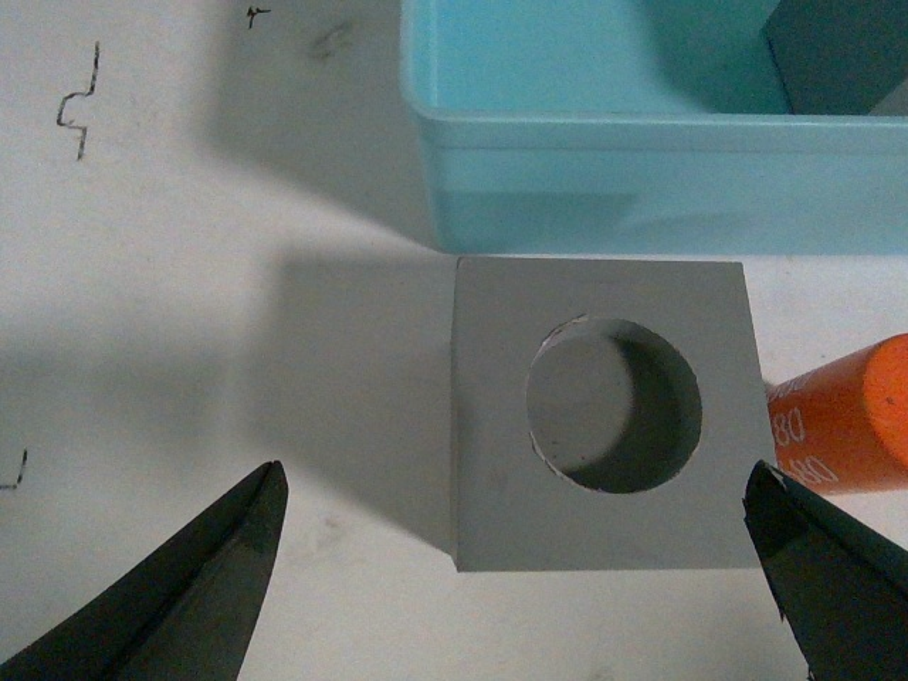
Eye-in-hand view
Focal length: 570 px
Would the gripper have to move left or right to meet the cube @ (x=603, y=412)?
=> The answer is right.
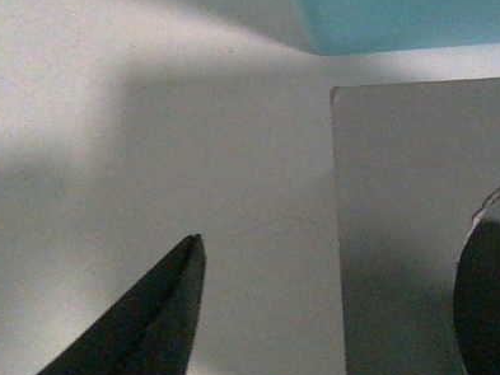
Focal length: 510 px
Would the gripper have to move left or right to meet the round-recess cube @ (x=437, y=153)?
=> The answer is right.
